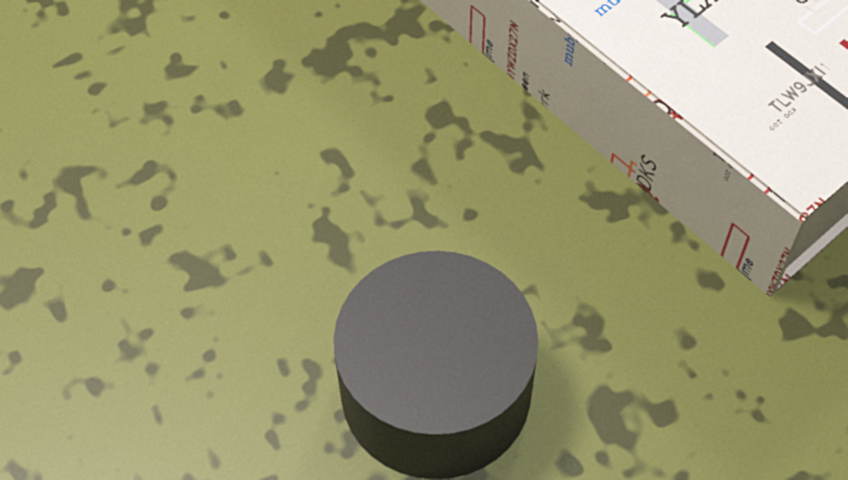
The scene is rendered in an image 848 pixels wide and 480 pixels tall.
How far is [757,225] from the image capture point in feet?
0.905

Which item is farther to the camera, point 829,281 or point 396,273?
point 829,281

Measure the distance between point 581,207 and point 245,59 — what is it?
87 mm

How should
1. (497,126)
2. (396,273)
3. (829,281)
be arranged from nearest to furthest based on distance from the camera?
(396,273), (829,281), (497,126)

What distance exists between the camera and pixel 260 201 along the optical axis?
30.2 cm

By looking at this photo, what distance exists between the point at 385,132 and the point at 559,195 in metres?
0.042

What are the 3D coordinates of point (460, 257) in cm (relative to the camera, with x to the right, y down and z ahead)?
(0.7, 0.3, 26.8)

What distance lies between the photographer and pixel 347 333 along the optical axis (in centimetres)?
26.0

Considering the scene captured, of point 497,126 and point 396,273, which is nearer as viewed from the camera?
point 396,273

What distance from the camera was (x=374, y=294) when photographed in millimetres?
264

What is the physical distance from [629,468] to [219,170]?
11.1 centimetres

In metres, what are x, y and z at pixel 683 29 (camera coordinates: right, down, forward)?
(0.054, -0.044, 0.286)

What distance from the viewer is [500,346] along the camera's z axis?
258 mm

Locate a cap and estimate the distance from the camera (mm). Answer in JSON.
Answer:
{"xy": [436, 363], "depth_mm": 256}

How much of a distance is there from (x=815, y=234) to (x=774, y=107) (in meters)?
0.031

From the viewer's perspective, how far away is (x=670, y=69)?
281 mm

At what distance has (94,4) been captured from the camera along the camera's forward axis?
1.088ft

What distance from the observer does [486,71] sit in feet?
1.050
